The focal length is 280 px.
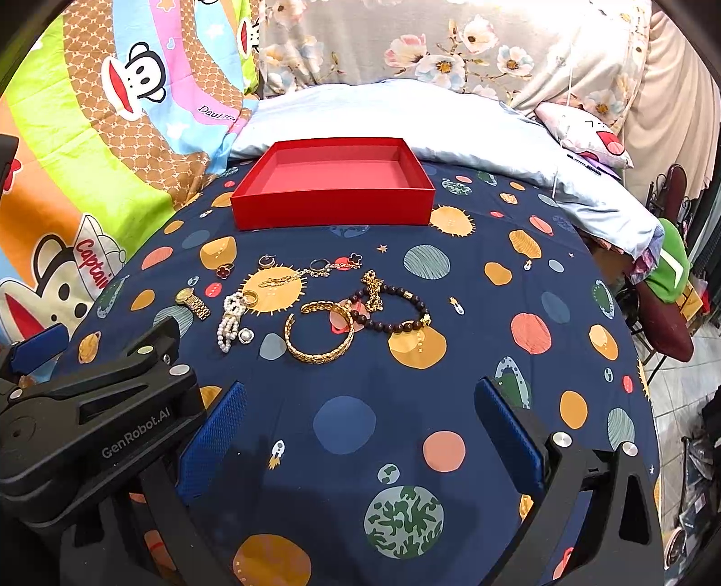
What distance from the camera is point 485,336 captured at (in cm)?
22.6

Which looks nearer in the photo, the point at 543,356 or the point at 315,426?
the point at 315,426

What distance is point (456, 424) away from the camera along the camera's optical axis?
0.175 metres

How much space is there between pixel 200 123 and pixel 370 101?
608mm

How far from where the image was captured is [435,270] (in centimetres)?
28.4

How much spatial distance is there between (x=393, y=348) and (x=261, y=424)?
116mm

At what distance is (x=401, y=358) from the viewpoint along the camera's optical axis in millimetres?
213

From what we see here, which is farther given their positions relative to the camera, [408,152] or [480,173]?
[480,173]

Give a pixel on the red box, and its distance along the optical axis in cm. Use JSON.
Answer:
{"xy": [333, 199], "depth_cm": 30.3}

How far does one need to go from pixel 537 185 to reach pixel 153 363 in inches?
26.12

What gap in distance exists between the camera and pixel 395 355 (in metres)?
0.214

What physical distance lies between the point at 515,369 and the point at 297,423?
17.6 cm

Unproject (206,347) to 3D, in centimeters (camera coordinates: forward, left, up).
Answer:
(21.5, 13.3, -4.6)

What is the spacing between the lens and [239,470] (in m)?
0.147

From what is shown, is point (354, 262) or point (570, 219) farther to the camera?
point (570, 219)

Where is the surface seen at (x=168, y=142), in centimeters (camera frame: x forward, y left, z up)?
(41.8, 39.5, 31.5)

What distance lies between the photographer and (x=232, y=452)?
155 mm

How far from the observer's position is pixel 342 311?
0.787 ft
